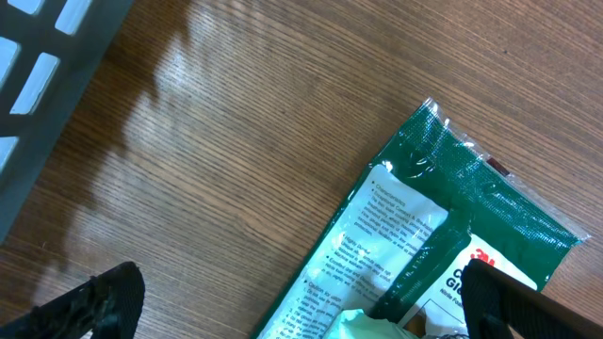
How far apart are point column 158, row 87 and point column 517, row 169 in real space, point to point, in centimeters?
Around 22.3 centimeters
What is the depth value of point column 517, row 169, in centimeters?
Around 19.2 centimeters
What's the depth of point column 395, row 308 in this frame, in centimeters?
Around 18.2 centimeters
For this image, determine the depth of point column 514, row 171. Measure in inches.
Around 7.6 inches
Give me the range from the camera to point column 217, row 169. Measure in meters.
Around 0.178 meters
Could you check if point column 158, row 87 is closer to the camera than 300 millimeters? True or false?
True
